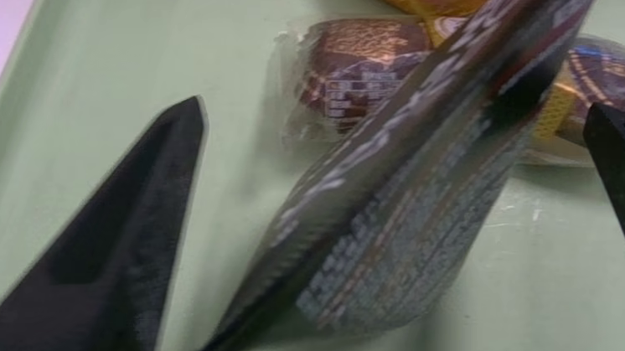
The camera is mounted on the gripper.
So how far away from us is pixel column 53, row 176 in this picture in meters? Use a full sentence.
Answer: The estimated depth of pixel column 53, row 176 from the camera is 0.18m.
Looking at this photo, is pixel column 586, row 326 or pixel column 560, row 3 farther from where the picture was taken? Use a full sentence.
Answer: When pixel column 586, row 326 and pixel column 560, row 3 are compared by camera distance, the farther is pixel column 586, row 326.
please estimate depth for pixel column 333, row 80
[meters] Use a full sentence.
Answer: Looking through the camera, pixel column 333, row 80 is about 0.15m away.
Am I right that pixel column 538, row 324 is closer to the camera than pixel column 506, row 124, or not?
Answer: no
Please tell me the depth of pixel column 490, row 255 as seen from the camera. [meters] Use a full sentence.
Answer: Pixel column 490, row 255 has a depth from the camera of 0.17m.
